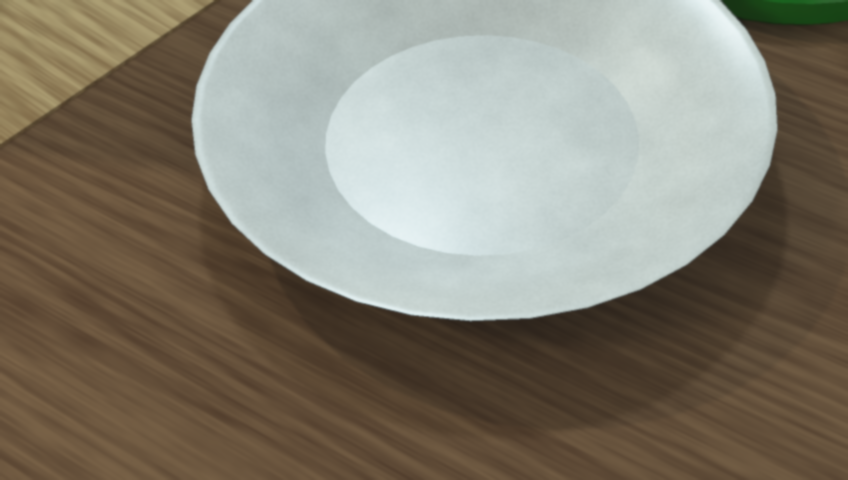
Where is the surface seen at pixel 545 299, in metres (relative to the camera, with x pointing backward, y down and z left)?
(-0.295, 0.014, -0.029)

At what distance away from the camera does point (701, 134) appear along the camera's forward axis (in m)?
0.341

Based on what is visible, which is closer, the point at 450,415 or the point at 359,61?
the point at 450,415

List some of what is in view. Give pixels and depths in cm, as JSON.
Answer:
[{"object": "plate", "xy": [484, 145], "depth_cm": 35.3}]

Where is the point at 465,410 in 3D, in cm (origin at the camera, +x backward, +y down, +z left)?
(-29.9, 4.2, -1.0)

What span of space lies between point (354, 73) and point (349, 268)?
8.9 cm

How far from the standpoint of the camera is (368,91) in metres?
0.371

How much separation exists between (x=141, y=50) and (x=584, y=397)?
188mm

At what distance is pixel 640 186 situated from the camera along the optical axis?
33.8cm

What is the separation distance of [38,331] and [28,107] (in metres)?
0.088

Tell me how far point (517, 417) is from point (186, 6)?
0.192 m

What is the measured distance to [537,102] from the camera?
0.365 metres

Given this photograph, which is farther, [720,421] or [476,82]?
[476,82]

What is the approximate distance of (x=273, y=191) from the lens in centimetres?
33.1

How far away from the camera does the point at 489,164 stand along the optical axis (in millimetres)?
348

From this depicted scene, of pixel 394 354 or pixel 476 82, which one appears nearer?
pixel 394 354

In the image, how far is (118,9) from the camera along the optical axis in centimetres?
40.6

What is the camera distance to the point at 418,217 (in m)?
0.336
